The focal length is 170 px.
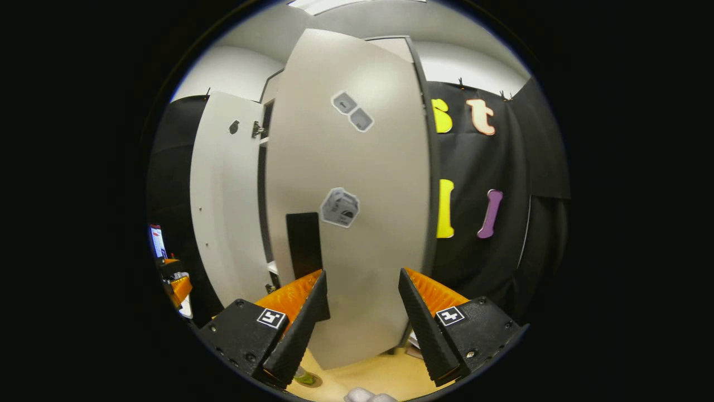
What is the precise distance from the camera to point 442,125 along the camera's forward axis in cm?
62.0

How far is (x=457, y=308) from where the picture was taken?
68 mm

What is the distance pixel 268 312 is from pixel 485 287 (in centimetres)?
111.0

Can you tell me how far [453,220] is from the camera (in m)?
0.70

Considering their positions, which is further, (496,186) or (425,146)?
(496,186)

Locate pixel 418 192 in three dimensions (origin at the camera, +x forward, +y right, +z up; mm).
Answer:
(246, 93, 38)

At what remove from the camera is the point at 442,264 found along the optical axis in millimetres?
748

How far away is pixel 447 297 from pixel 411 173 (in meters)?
0.20

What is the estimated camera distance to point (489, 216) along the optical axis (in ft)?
2.08

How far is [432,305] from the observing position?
85 mm

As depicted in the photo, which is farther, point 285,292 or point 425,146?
point 425,146

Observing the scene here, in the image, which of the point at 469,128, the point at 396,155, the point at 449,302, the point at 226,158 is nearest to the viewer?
the point at 449,302

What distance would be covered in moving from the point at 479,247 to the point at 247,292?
40.67 inches

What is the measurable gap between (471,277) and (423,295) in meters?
0.91

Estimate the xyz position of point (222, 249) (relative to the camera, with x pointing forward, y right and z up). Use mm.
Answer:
(340, -377, -111)

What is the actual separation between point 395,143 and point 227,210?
1.483ft

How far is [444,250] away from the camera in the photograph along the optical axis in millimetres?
734

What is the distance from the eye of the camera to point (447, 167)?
663mm

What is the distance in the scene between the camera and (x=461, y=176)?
25.58 inches

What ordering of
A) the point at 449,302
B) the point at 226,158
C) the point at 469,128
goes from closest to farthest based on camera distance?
the point at 449,302, the point at 226,158, the point at 469,128

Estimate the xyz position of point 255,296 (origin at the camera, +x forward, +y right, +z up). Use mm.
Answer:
(424, -351, -322)

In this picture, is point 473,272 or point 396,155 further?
point 473,272

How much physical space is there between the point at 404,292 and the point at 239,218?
0.48 metres
